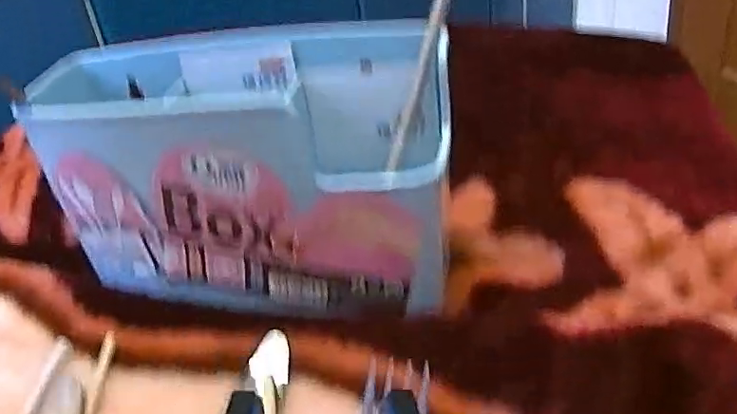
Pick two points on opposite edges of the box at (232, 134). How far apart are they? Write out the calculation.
True span ≈ 12.8 cm
Opposite edges: (229, 31), (238, 308)
Span in pixels = √((238 − 229)² + (308 − 31)²) = 277 px
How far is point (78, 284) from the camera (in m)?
0.302
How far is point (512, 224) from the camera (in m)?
0.285
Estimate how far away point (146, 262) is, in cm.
27.1
